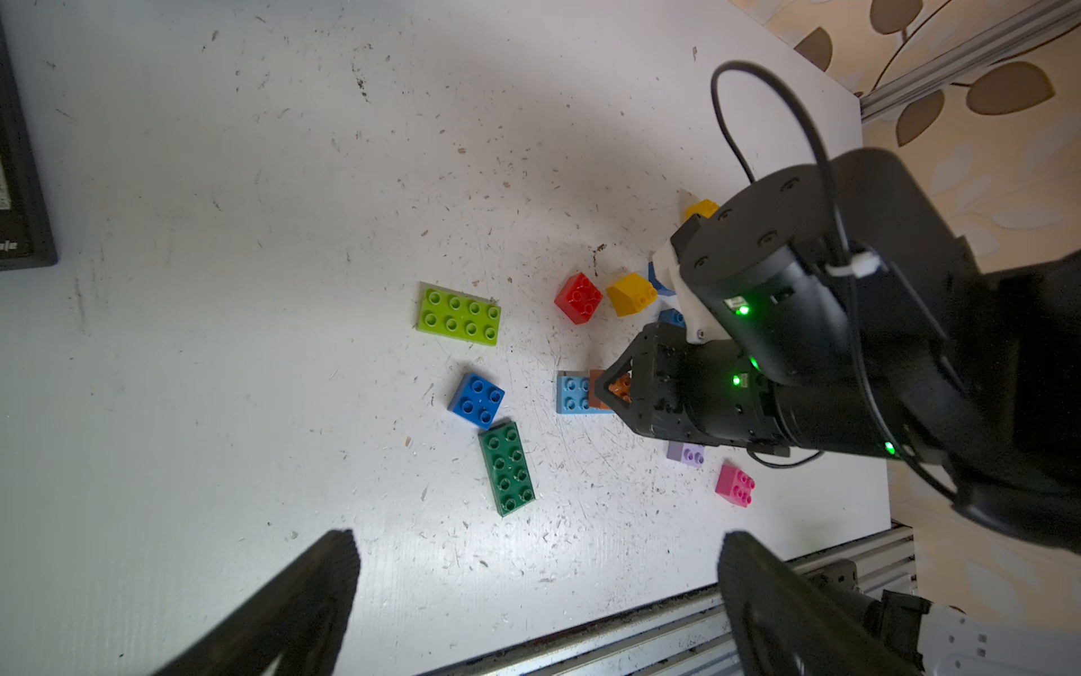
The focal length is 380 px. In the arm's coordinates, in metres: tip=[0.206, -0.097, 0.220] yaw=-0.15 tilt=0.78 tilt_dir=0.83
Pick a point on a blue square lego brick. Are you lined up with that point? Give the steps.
Blue square lego brick: at (478, 397)
Going straight down, the gripper lands at: (402, 452)
Gap right in the image: about 0.051 m
Gap up in the image: about 0.037 m
Image right, in the arm's axes = (cos(yaw), sin(yaw)) = (cos(-0.15), sin(-0.15)) = (0.989, -0.149)
Image up, in the arm's axes = (-sin(yaw), cos(yaw)) = (0.149, 0.989)
Move = gap right * image right + gap up * image up = 0.051 * (0.989, -0.149) + 0.037 * (0.149, 0.989) = (0.056, 0.029) m
Target = tip + move = (0.206, -0.097) + (0.056, 0.029) = (0.262, -0.068) m
Length of the move = sqrt(0.056^2 + 0.029^2) = 0.063 m
Lined up (within 0.02 m)? 0.063 >= 0.02, so no
